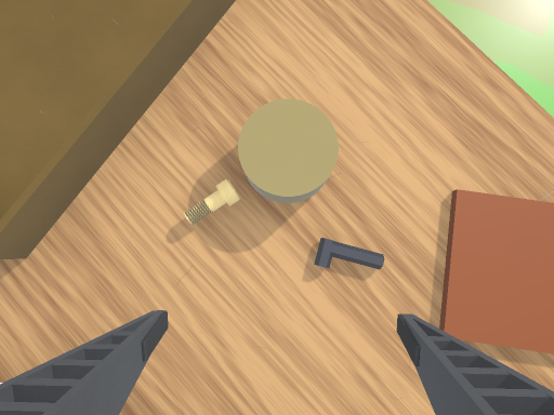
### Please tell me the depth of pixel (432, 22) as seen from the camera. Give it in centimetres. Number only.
25.9

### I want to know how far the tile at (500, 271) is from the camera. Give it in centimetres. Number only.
23.1

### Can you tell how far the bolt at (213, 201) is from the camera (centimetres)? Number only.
23.3

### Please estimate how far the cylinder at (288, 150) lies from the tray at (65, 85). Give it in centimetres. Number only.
15.9

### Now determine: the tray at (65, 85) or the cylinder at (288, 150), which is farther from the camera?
tray

